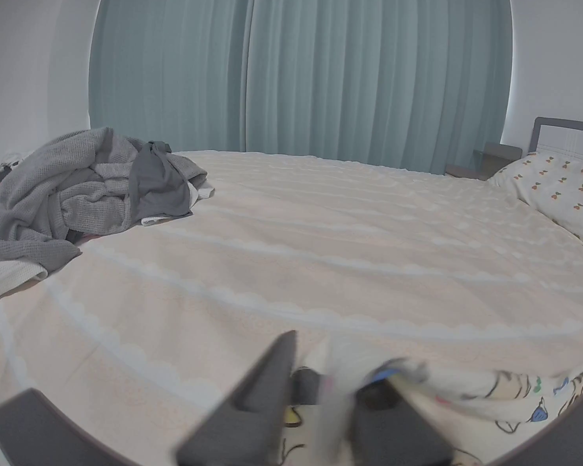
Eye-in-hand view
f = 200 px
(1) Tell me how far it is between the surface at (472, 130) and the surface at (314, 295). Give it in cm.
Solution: 157 centimetres
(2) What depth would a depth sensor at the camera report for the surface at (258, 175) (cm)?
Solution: 54 centimetres
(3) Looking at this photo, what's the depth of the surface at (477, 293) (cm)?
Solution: 15 centimetres
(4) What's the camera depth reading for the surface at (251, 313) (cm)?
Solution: 14 centimetres
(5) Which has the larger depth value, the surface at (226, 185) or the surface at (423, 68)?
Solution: the surface at (423, 68)
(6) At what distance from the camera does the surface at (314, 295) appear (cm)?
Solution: 16 centimetres
